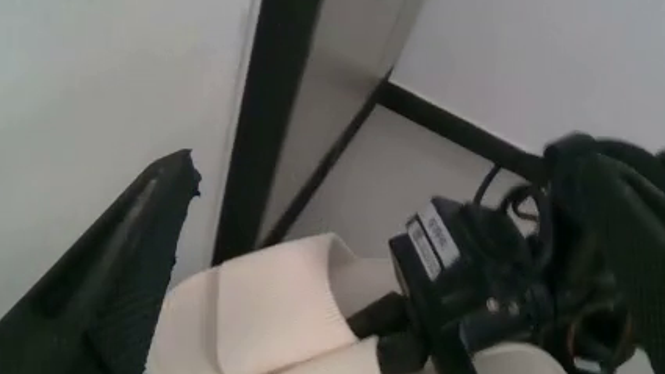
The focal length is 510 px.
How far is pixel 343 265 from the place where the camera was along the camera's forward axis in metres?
0.328

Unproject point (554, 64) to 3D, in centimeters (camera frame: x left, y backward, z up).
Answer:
(-42.0, -94.8, 23.2)

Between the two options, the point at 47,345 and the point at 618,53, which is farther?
the point at 618,53

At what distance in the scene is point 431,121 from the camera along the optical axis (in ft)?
3.616

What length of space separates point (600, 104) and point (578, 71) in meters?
0.082

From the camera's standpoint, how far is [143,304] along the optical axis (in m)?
0.096

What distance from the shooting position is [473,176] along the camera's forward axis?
1125 mm

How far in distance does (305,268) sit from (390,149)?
0.814 meters

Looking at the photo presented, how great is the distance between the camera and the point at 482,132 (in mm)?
1080

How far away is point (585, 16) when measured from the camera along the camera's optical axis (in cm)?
87.9

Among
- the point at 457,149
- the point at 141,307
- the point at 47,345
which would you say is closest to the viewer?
the point at 47,345

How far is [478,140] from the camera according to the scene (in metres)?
1.090

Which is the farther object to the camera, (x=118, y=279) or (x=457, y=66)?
(x=457, y=66)

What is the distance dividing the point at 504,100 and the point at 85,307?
40.96 inches

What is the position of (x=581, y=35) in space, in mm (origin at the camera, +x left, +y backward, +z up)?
(-448, -900, 274)

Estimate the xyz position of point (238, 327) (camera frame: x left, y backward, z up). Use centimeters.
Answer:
(5.1, -27.7, -7.6)

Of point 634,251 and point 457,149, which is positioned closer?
point 634,251

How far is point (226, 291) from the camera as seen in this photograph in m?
0.287

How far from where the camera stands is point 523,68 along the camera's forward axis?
3.188ft

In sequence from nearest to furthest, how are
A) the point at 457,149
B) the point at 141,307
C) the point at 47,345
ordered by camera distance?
the point at 47,345, the point at 141,307, the point at 457,149

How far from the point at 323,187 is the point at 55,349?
0.913 m

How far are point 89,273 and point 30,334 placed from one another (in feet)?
0.048

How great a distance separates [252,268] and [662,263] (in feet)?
0.772
